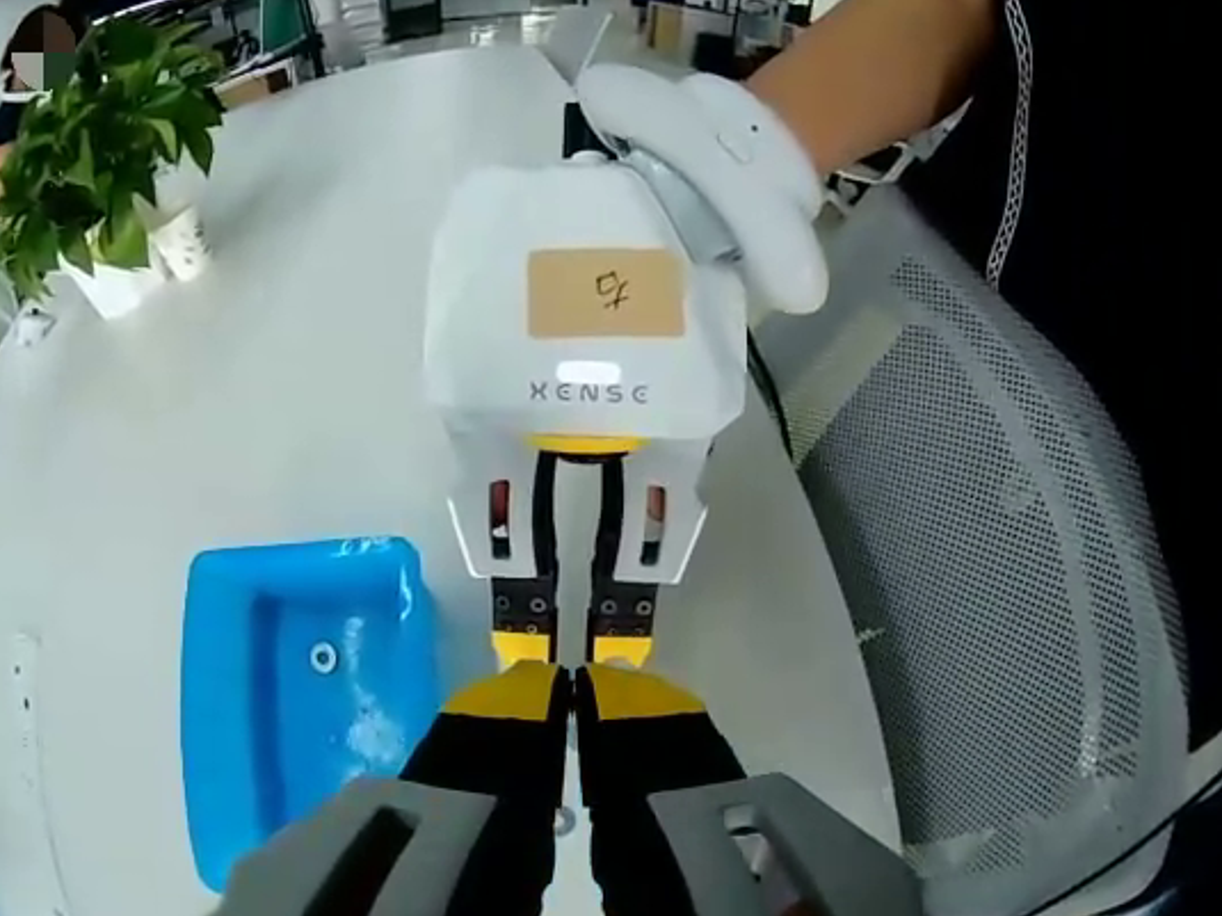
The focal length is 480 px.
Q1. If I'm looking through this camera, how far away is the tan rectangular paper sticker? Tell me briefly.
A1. Close to 3 inches.

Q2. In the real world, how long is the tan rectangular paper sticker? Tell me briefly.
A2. About 1 inch.

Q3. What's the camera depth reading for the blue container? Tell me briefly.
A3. Estimated at 8 inches.

